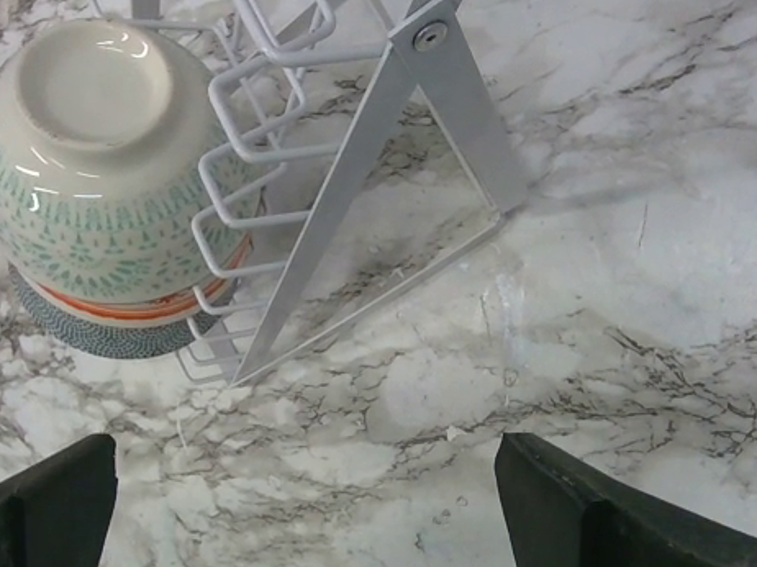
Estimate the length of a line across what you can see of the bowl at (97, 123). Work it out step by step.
Physical span ≈ 10.0 cm
Edge pixels: (82, 299), (112, 22)
Apparent span = √((112 - 82)² + (299 - 22)²) = 279 px
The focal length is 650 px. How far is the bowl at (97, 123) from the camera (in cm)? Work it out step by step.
Depth = focal length × physical span / apparent span = 650 × 10.0 / 279 = 23.3 cm
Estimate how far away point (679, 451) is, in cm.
29.0
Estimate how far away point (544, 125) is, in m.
0.306
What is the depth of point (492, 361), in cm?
32.9
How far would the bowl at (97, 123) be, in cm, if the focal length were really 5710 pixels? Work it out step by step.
Depth = focal length × physical span / apparent span = 5710 × 10.0 / 279 = 204.7 cm
